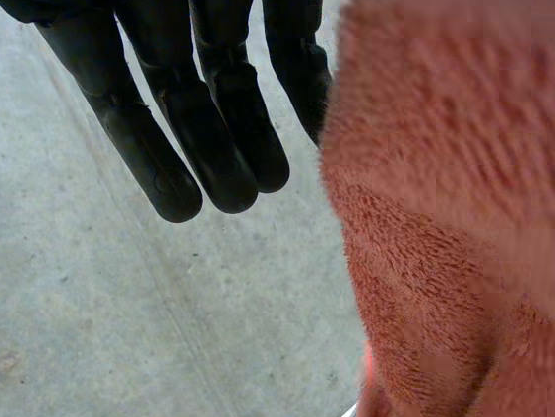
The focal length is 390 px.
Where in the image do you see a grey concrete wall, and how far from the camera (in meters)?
(59,322), 0.605 meters

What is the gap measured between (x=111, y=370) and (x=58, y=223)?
254mm

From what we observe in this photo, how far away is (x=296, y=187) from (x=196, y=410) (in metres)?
0.465

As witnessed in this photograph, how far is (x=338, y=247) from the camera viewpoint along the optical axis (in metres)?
0.846

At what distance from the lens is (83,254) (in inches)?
24.86

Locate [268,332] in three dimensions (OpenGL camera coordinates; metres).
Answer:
(-0.018, -0.242, -0.754)

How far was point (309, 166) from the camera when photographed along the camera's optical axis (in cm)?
84.7

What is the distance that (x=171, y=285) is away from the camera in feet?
2.258

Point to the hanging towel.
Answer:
(456,224)

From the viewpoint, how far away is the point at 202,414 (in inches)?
26.79

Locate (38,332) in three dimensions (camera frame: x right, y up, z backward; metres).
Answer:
(-0.369, -0.192, -0.593)

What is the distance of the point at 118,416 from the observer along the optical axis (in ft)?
2.043

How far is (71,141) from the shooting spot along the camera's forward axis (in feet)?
2.116

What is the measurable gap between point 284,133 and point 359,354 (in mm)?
500

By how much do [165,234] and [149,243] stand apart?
3.2 cm

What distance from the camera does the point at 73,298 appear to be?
2.028ft
